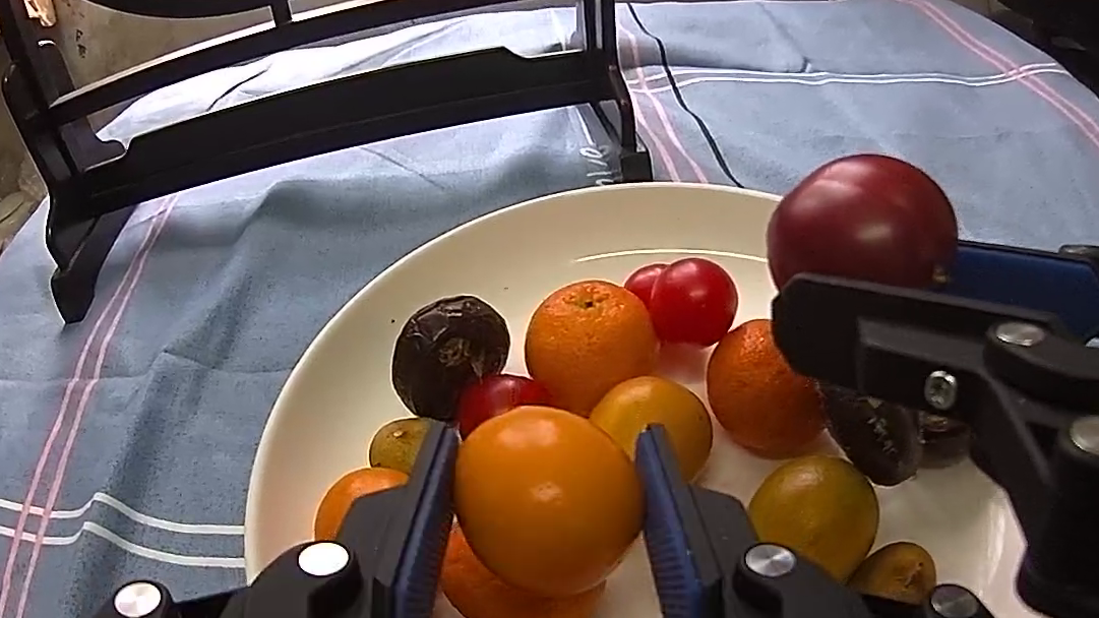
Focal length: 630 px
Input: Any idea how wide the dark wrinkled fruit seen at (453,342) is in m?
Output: 0.027 m.
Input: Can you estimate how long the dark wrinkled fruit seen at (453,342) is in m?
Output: 0.041 m.
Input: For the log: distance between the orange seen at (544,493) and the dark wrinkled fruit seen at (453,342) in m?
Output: 0.097 m.
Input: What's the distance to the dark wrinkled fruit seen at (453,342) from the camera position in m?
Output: 0.189 m.
